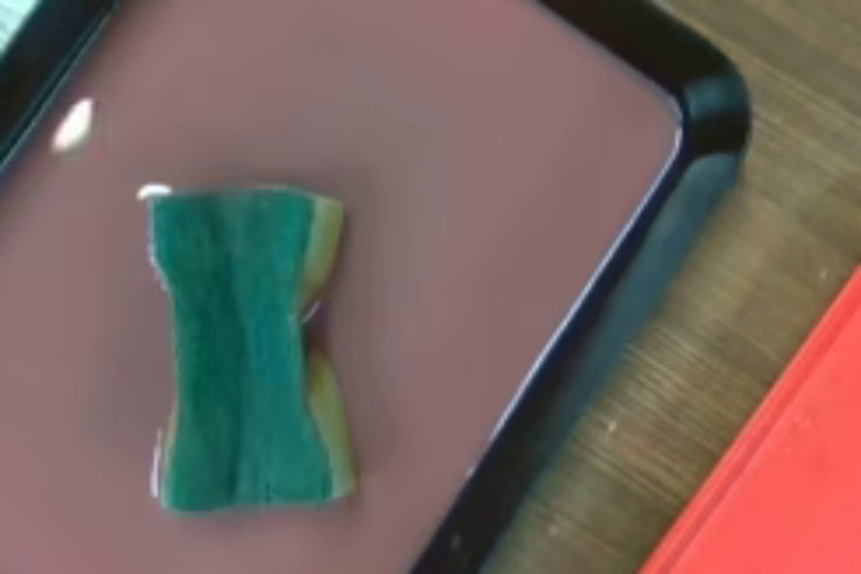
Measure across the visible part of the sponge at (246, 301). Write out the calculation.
Real span: about 9.3 cm
Edges: (241, 189), (256, 508)
Span in the image = sqrt((256 - 241)^2 + (508 - 189)^2) = 319 px
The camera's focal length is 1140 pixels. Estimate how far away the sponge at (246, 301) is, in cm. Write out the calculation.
Distance = focal length * real span / span in the image = 1140 * 9.3 / 319 = 33.2 cm
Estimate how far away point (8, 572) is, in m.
0.332
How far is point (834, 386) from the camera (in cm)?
36.7
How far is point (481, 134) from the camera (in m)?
0.358
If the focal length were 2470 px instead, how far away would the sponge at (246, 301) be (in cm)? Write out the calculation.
Distance = focal length * real span / span in the image = 2470 * 9.3 / 319 = 72.0 cm
